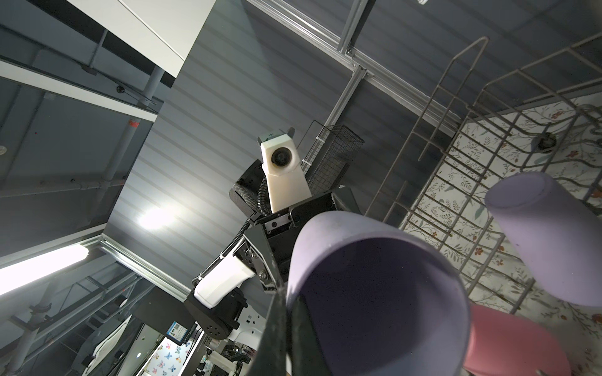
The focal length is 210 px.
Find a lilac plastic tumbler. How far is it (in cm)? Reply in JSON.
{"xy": [417, 324], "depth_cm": 10.6}
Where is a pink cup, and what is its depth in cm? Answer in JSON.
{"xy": [513, 347], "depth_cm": 22.0}
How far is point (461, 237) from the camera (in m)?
0.473
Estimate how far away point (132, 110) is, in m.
1.932
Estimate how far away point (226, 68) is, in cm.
75.7
